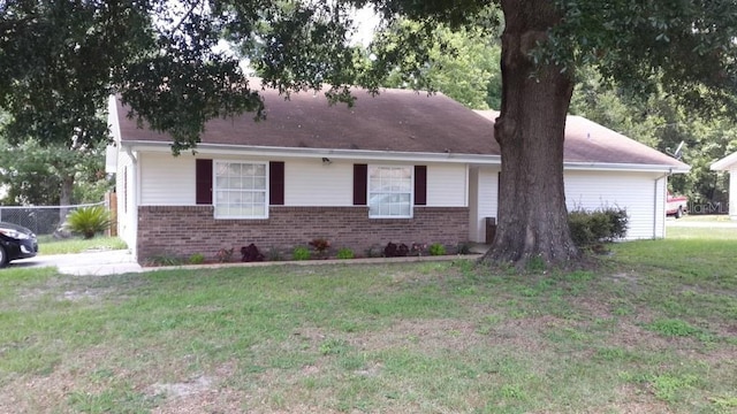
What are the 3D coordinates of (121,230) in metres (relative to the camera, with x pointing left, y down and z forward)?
(7.44, 0.71, 17.80)

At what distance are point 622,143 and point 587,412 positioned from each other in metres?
16.8

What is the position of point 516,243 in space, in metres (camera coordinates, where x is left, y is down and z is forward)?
(-2.41, 0.59, 9.62)

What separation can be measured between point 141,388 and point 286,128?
9510mm

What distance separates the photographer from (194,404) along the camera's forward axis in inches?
173

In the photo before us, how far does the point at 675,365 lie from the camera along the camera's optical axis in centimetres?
523

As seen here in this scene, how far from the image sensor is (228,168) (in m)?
12.7

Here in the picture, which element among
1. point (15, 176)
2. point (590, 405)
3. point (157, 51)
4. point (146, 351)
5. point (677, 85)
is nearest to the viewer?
point (590, 405)

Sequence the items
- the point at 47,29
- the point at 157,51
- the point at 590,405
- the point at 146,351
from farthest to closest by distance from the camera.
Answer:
the point at 157,51
the point at 47,29
the point at 146,351
the point at 590,405

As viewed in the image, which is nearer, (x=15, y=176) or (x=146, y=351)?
(x=146, y=351)

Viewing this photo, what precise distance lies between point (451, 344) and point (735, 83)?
675cm

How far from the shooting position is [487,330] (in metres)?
6.19

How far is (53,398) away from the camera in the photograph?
15.0ft

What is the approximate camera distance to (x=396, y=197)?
14203 millimetres

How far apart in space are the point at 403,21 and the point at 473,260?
19.2 ft

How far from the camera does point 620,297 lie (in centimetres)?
766

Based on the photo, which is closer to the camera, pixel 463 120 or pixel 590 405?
pixel 590 405

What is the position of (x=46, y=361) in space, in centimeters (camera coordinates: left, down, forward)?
(292, 141, 537)

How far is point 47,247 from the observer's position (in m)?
15.2

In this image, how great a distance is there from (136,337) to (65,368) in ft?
2.95

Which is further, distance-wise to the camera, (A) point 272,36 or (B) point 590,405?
(A) point 272,36

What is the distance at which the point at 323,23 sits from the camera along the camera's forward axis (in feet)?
36.7

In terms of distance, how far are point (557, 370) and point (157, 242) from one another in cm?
913
